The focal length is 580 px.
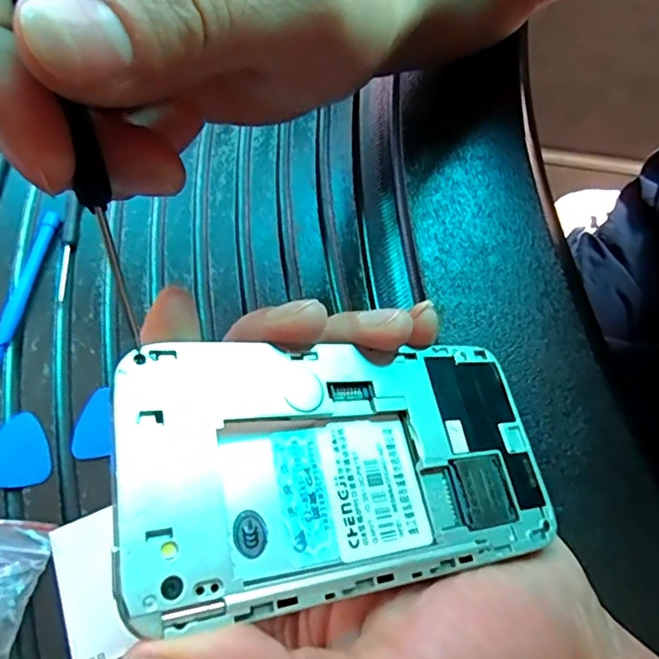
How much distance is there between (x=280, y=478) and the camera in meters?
0.142

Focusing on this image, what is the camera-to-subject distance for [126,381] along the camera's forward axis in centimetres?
13.0

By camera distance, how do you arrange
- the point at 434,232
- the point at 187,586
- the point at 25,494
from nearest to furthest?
the point at 187,586 < the point at 25,494 < the point at 434,232

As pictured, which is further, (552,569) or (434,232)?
(434,232)

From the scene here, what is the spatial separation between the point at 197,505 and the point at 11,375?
0.581 feet

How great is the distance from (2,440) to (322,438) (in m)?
0.170

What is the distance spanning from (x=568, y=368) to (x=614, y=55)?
98.7cm

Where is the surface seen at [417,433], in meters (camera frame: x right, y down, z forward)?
(0.024, 0.028, 0.160)

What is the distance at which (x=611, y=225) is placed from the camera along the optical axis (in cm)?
41.9

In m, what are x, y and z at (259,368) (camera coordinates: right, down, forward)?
(-0.017, 0.010, 0.147)

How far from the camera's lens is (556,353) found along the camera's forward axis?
26.2 cm

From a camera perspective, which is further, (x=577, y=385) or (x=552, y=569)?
(x=577, y=385)

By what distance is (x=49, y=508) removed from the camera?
243 mm

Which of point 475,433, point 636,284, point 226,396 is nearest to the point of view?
point 226,396

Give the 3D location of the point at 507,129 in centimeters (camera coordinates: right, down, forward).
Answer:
(9.9, -11.1, 31.0)

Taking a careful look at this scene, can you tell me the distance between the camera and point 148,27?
0.095m

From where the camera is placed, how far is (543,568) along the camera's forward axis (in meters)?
0.157

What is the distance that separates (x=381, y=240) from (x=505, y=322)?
0.075 metres

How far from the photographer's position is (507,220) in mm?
291

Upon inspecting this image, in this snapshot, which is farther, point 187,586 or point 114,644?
point 114,644

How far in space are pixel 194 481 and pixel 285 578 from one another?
0.095ft

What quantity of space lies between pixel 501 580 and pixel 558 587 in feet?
0.061

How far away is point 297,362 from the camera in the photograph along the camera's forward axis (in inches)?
6.00
